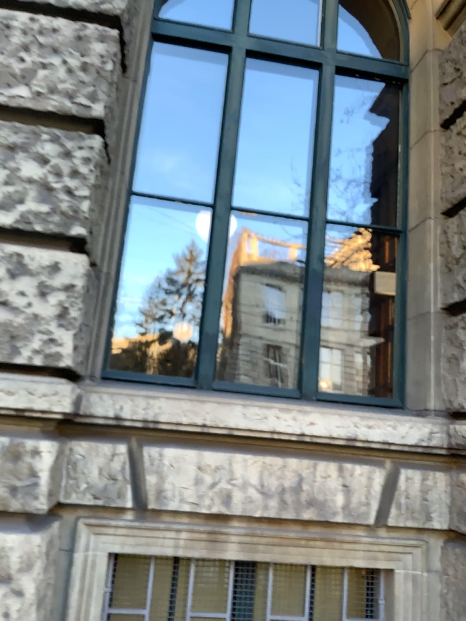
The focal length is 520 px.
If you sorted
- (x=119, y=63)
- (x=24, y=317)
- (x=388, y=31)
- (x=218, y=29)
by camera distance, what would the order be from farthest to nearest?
1. (x=388, y=31)
2. (x=218, y=29)
3. (x=119, y=63)
4. (x=24, y=317)

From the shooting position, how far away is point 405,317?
2.67 m

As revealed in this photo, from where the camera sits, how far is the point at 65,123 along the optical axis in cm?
215

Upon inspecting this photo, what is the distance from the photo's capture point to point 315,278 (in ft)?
9.18

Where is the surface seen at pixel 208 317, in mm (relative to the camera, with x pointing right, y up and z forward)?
(-120, -71, 2666)

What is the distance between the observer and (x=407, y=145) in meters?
2.90

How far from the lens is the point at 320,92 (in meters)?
3.04

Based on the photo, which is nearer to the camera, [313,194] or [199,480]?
[199,480]

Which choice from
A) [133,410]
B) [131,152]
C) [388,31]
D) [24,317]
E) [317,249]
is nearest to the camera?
[24,317]

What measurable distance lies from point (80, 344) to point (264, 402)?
85cm

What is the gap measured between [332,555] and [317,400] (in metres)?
0.68

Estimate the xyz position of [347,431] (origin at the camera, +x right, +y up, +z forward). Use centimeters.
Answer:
(51, -56, 230)

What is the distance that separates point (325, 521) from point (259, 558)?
0.34 m

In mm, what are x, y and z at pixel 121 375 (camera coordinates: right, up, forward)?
(-516, -337, 2430)

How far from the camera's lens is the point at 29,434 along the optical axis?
1935mm

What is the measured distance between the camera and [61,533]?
2.06m

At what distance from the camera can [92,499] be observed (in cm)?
214

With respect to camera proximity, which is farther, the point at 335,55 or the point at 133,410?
the point at 335,55

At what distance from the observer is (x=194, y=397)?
2.29 metres

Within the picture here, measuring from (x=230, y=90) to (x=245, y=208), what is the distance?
0.70 meters

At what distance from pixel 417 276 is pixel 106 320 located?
1.56 m

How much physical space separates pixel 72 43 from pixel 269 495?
2.09 meters

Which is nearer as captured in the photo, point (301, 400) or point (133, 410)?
point (133, 410)
